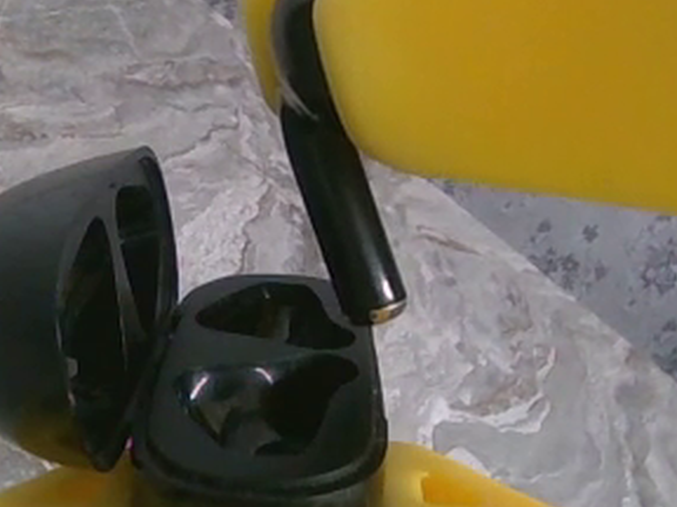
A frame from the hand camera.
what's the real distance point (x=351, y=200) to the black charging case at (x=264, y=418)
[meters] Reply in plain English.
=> Roughly 0.02 m.
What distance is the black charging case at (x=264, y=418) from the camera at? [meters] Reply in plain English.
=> Maybe 0.08 m.
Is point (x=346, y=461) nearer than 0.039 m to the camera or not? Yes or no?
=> No
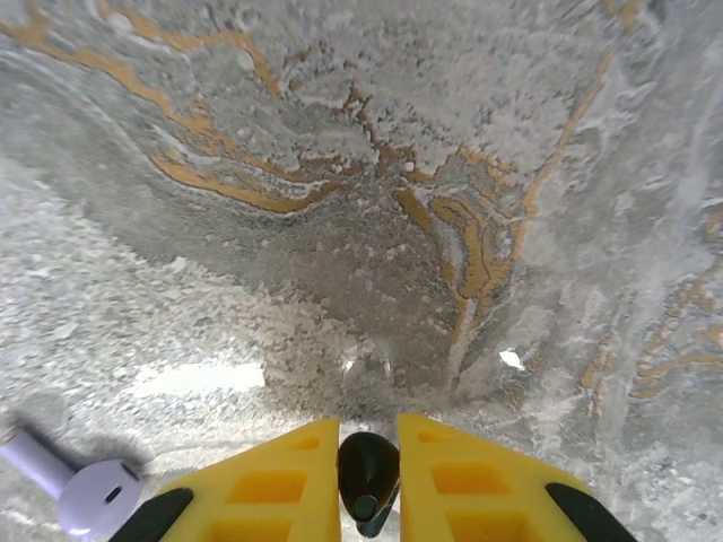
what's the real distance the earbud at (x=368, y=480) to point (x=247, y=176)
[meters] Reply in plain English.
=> Roughly 0.06 m.
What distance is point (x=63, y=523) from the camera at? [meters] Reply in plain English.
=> Maybe 0.09 m.
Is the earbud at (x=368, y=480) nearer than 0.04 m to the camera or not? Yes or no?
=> No
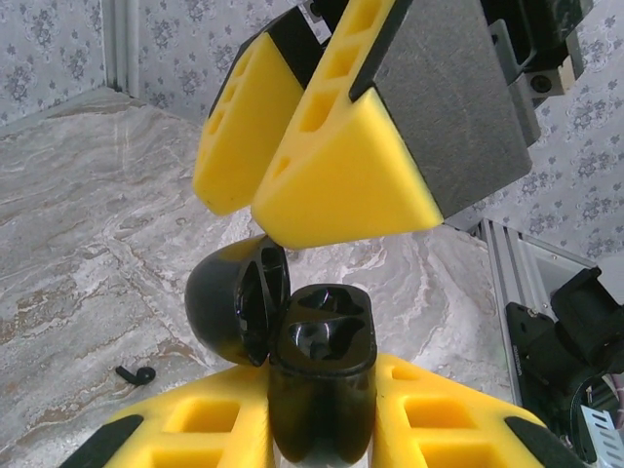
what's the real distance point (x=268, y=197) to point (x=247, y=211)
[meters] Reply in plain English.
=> Roughly 0.45 m.
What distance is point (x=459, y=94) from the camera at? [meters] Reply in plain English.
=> Maybe 0.07 m.
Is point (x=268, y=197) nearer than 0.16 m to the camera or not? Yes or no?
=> Yes
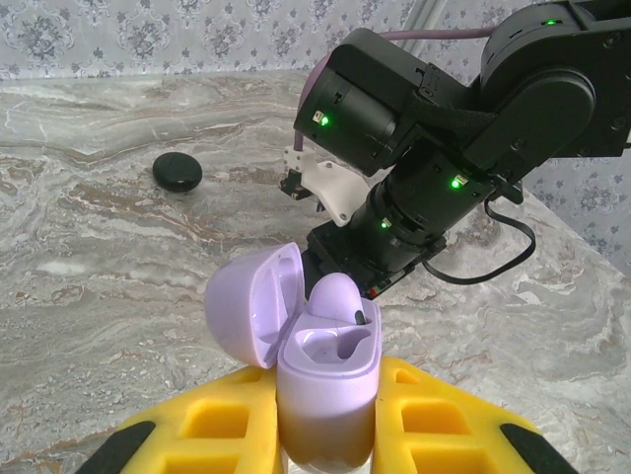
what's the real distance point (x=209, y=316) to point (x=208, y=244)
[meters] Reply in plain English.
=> Roughly 0.31 m.
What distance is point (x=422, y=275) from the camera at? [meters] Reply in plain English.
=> Maybe 0.44 m.
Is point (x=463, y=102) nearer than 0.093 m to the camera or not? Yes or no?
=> No
